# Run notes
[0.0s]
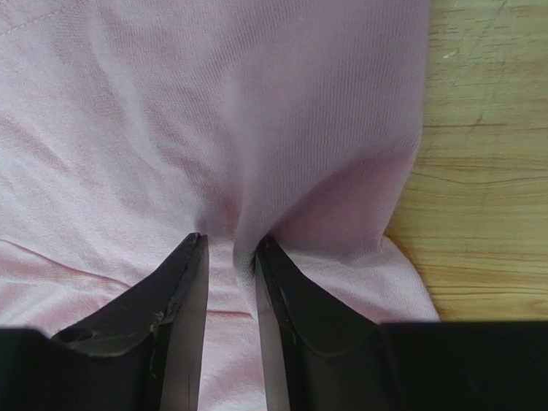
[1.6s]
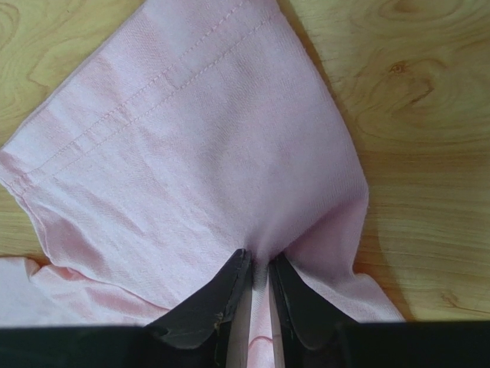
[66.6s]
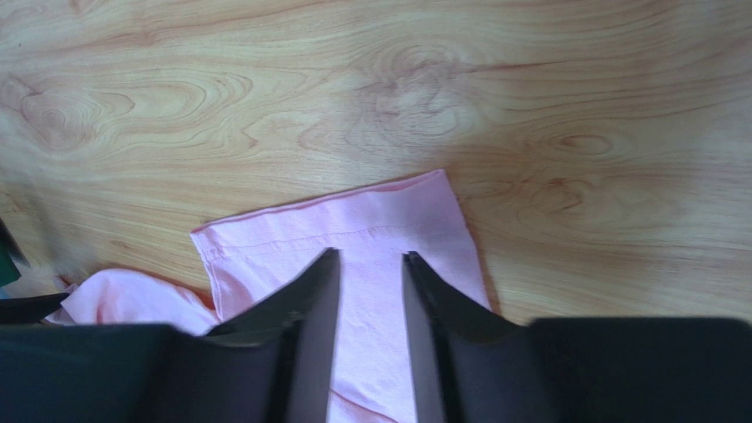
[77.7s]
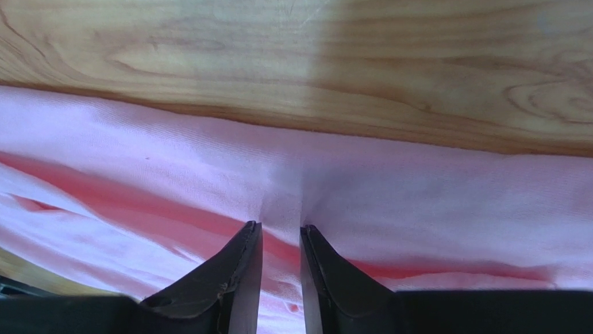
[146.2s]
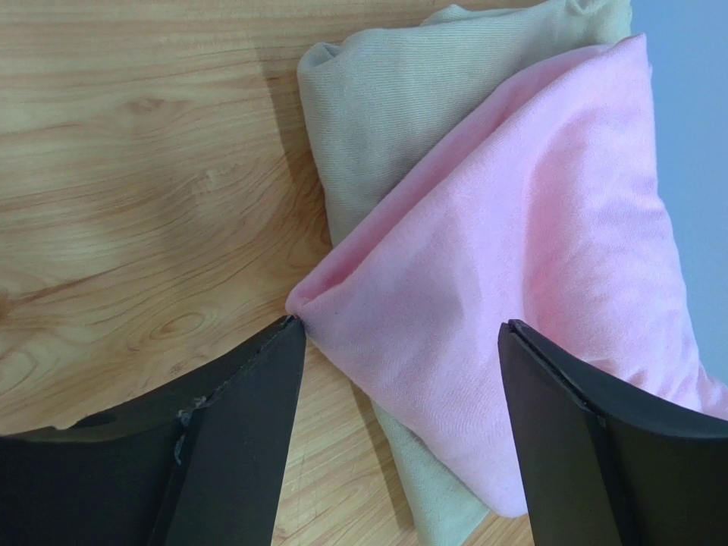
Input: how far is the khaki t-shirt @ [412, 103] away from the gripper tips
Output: 76 mm.
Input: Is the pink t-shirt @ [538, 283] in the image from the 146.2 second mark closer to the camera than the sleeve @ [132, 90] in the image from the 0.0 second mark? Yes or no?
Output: No.
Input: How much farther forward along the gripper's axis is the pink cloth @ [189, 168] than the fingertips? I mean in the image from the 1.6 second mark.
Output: 15 mm.
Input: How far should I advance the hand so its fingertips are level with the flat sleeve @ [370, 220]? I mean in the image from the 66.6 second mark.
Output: 19 mm.
